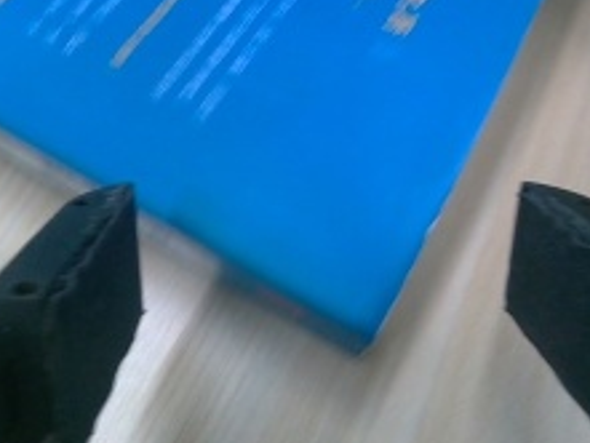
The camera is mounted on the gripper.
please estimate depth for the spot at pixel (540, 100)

0.175 meters.

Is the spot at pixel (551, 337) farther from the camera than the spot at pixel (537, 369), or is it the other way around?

The spot at pixel (537, 369).

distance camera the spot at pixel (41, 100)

0.124 meters.

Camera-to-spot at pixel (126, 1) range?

0.135 meters.

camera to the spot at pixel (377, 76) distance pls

0.131 meters.

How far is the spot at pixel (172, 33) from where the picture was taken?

0.132 meters.

